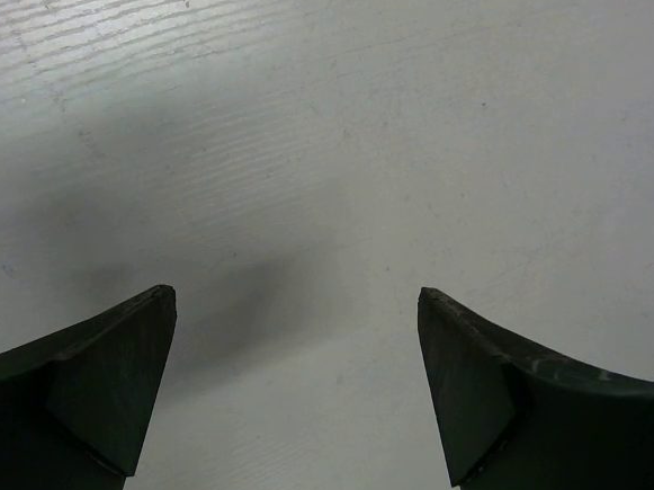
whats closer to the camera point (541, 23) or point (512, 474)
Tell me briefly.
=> Comparing point (541, 23) with point (512, 474), the nearer to the camera is point (512, 474).
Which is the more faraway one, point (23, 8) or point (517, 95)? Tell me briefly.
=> Looking at point (23, 8) and point (517, 95), the one further back is point (517, 95).
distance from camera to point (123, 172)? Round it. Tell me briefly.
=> In this image, the depth of point (123, 172) is roughly 0.19m.
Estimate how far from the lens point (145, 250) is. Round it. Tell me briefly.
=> Looking through the camera, point (145, 250) is about 0.20m away.
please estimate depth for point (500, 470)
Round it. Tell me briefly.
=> From the viewpoint of this photo, point (500, 470) is 0.08m away.
